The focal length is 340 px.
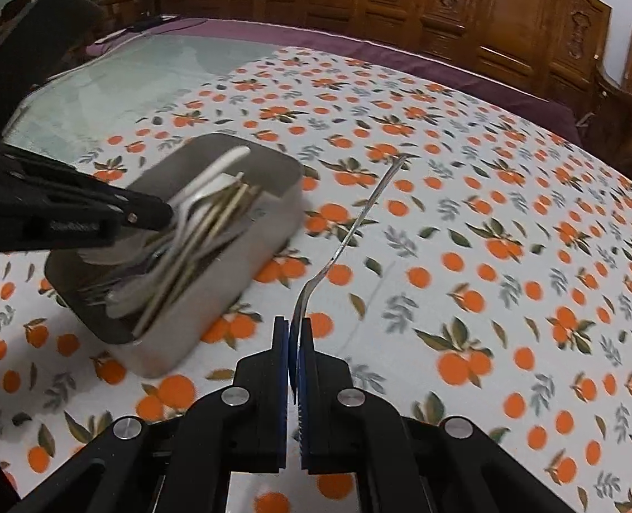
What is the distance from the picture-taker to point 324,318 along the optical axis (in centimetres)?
25.0

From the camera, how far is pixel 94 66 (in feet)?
2.092

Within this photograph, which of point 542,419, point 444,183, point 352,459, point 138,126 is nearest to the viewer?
point 352,459

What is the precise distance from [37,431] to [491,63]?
1.384m

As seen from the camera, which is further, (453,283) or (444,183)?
(444,183)

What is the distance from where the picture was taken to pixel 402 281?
0.274 metres

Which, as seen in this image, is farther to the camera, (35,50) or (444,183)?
(444,183)

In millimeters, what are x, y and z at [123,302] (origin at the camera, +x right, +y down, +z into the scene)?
(-139, 35, 220)

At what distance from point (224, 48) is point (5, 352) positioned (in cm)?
72.3

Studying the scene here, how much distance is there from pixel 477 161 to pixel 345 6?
1.093 m

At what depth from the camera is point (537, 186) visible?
380mm

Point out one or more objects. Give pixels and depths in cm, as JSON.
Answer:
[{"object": "steel spoon", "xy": [350, 231], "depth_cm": 30.4}, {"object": "orange-print counter", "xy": [517, 259], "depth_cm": 29.7}]

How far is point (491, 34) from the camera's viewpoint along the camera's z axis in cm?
89.2

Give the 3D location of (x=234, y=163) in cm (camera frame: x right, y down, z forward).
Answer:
(-7.9, -9.0, 32.0)

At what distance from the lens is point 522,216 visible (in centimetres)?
33.9

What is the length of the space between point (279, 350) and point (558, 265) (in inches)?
12.94

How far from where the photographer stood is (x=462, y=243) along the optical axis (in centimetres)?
30.5

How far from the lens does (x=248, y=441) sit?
69 mm
